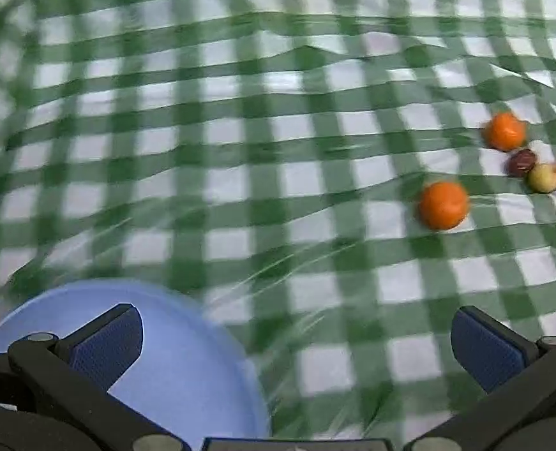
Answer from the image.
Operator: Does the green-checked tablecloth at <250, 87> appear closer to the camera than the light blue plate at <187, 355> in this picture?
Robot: no
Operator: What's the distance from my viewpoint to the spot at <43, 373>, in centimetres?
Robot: roughly 8.0 cm
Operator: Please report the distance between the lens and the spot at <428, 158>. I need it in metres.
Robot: roughly 0.403 m
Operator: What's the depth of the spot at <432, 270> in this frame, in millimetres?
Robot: roughly 342 mm
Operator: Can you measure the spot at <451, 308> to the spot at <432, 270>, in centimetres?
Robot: roughly 3.4 cm
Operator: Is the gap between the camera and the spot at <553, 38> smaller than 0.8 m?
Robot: yes
